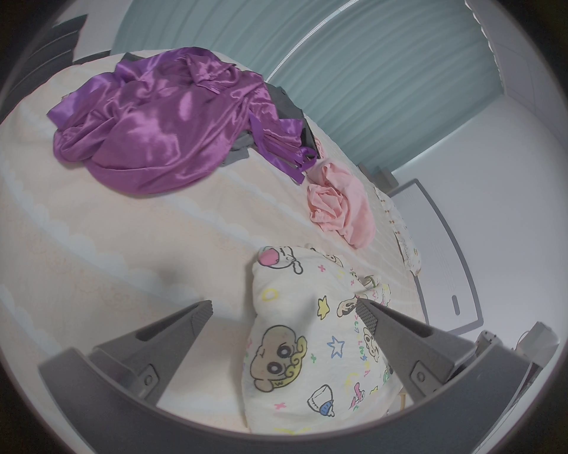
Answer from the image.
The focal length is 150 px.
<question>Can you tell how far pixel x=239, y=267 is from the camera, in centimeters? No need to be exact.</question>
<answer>14 cm</answer>
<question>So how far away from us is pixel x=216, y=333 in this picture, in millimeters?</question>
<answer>99 mm</answer>
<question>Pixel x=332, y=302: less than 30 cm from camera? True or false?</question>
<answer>true</answer>
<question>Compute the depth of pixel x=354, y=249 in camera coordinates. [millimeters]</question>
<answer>347 mm</answer>
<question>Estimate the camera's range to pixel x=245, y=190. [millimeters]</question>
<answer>197 mm</answer>
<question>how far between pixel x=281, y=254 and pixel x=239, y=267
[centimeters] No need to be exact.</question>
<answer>4 cm</answer>
